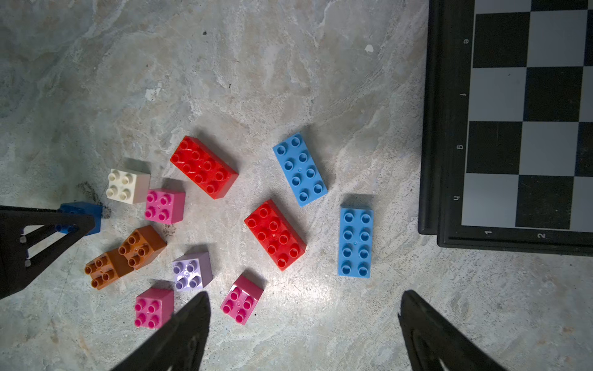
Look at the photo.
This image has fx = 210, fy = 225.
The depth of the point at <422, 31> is 20.3 centimetres.
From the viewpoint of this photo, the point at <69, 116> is 24.6 centimetres away.
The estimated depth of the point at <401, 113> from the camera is 20.9 centimetres.
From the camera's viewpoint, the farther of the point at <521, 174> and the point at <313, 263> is the point at <313, 263>.
